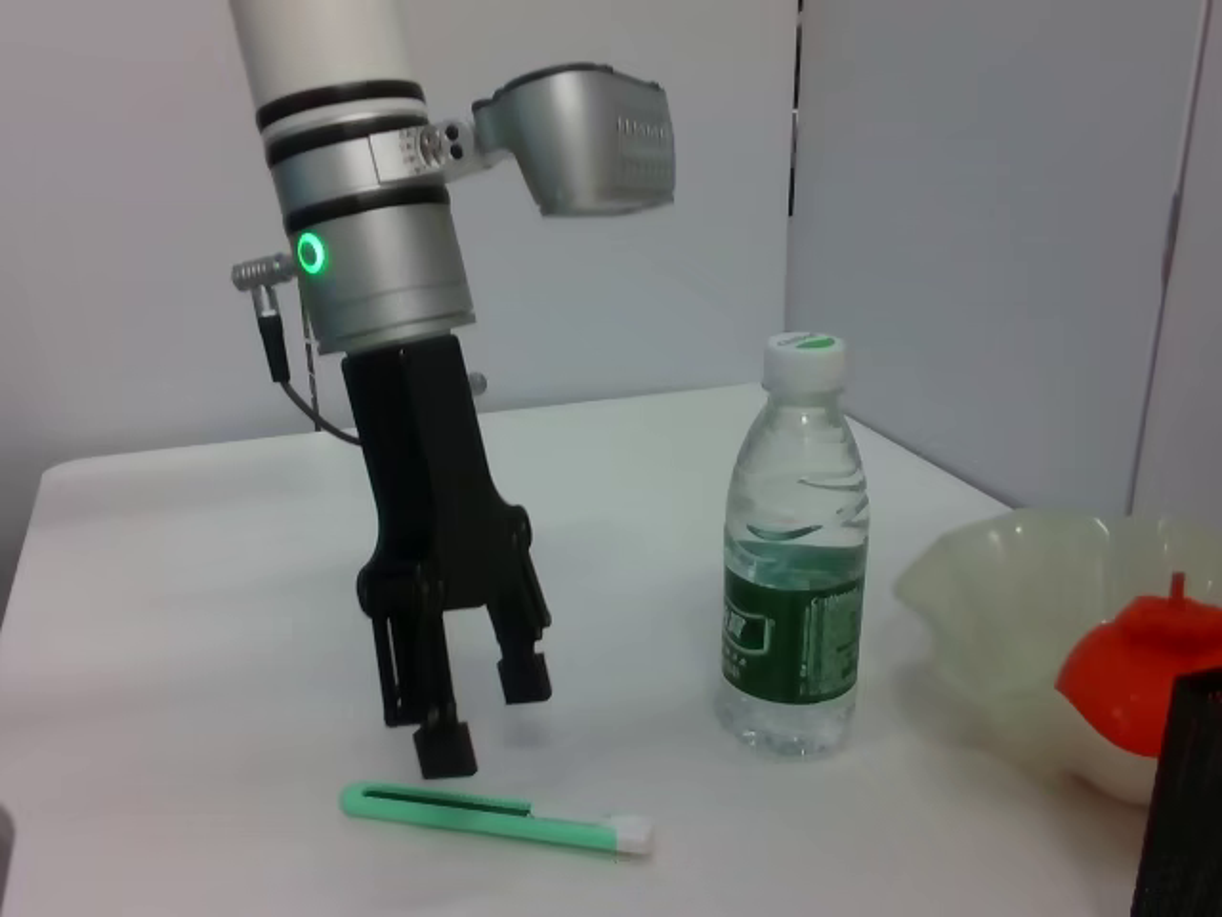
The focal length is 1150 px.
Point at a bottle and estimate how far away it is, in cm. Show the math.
Position in the image: (799, 554)
Edge pixels: (779, 752), (811, 335)
Apparent span = √((811 - 779)² + (752 - 335)²) = 418 px
Actual span ≈ 18.1 cm
Distance from the camera = focal length × actual span / apparent span = 1150 × 18.1 / 418 = 49.8 cm
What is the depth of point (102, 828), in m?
0.462
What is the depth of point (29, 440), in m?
0.865
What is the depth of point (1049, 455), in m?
0.732
